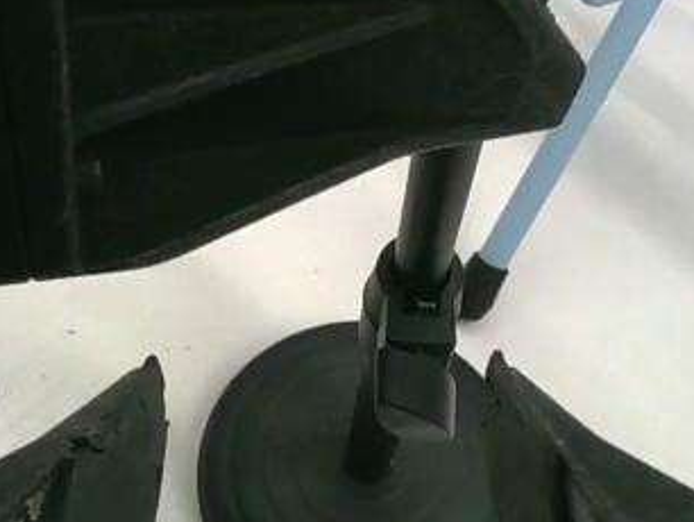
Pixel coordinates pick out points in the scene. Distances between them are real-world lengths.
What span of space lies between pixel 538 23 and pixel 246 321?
0.805ft

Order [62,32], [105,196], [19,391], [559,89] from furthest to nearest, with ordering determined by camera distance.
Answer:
[19,391], [559,89], [105,196], [62,32]

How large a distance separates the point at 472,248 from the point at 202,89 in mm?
318

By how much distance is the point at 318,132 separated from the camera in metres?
0.120

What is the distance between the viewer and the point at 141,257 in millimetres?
107

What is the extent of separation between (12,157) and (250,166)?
0.119ft

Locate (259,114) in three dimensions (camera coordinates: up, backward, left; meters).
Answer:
(0.019, -0.114, 0.011)

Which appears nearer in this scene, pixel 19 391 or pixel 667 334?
pixel 19 391

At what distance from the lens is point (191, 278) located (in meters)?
0.355

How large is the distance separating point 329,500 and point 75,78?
246 mm

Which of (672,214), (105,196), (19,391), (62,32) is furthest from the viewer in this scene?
(672,214)

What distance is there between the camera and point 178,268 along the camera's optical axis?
1.166ft

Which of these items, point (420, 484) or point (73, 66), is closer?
point (73, 66)

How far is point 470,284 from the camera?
1.225ft

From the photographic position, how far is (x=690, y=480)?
376mm

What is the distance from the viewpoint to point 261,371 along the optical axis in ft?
1.091

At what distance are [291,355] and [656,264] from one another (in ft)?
0.664

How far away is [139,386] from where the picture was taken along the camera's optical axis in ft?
0.443

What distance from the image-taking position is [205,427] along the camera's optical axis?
12.52 inches

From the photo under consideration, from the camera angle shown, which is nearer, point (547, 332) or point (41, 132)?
point (41, 132)

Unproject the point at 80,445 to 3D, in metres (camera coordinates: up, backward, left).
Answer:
(-0.022, -0.108, 0.032)

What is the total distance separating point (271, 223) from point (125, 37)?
288mm

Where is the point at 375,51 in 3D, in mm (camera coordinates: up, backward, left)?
(27, -114, -4)
